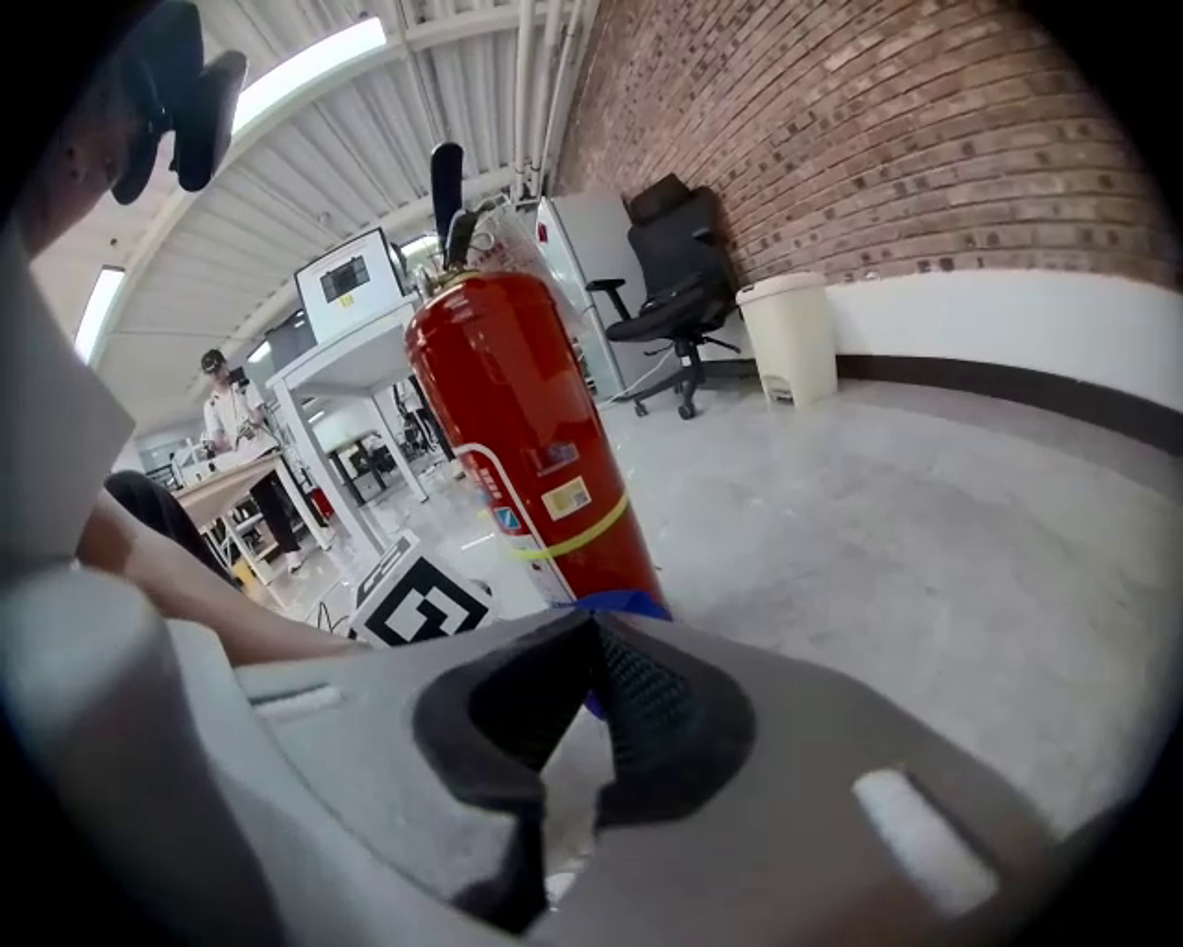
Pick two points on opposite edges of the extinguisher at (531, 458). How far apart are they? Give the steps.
True span ≈ 10.7 cm
Edges: (473, 480), (603, 431)
Span in pixels = √((603 − 473)² + (480 − 431)²) = 139 px
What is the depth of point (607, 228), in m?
1.524
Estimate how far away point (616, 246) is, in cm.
157.5
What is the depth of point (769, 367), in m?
0.808
